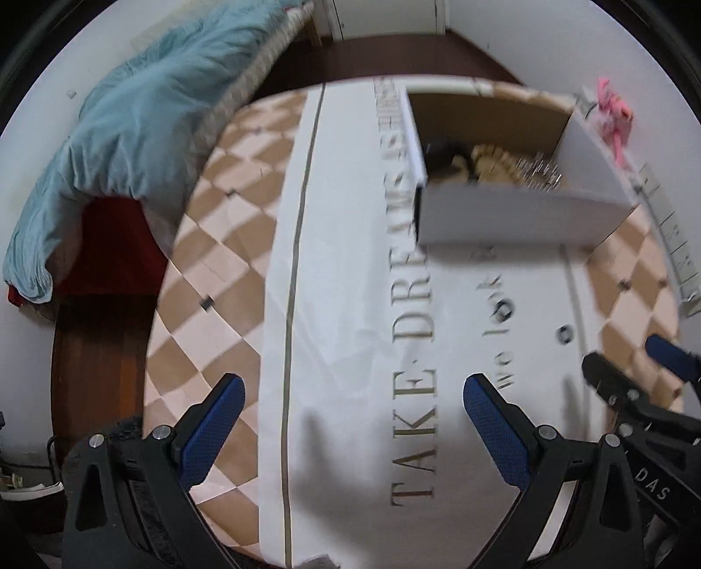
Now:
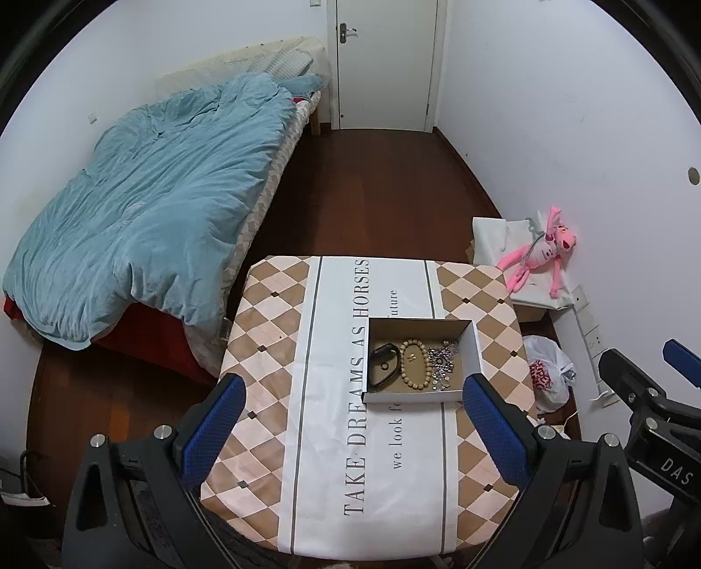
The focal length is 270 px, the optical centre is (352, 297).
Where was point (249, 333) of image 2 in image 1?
[216, 181]
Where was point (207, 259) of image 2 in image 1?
[162, 112]
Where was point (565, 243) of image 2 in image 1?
[624, 112]
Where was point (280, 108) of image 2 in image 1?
[267, 9]
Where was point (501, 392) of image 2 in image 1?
[631, 244]
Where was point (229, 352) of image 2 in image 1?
[186, 216]
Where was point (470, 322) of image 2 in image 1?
[569, 117]
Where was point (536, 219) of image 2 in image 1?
[583, 94]
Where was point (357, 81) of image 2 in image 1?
out of view
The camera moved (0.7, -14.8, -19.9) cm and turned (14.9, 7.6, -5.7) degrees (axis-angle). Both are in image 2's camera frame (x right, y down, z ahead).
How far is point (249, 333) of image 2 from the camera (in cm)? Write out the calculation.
Match in image 1: (216, 181)
Lens distortion: too large to triangulate
Depth by eye ≈ 47.1 cm
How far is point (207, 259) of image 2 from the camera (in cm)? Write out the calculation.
Match in image 1: (162, 112)
Lens distortion: too large to triangulate
Depth by eye ≈ 46.3 cm
